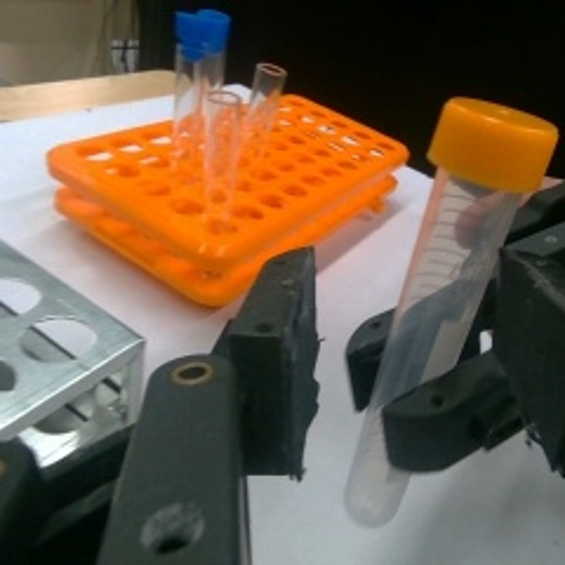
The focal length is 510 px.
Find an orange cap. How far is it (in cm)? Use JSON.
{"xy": [493, 147], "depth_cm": 8.9}
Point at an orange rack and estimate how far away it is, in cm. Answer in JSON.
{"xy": [318, 180], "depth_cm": 33.2}
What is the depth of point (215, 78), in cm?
27.4
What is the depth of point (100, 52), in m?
1.63
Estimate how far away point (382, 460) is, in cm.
12.6
